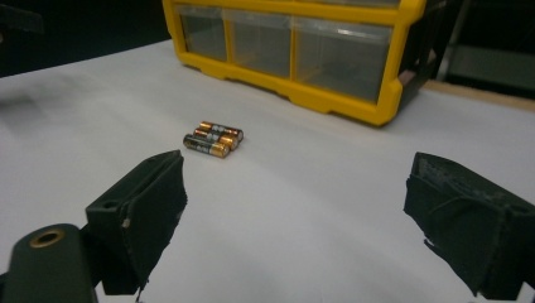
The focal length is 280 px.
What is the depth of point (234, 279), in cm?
17.1
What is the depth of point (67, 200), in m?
0.234
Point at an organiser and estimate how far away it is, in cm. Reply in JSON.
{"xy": [341, 53], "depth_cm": 30.2}
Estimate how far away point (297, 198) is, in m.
0.226
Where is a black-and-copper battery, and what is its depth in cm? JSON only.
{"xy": [215, 148], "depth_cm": 27.0}
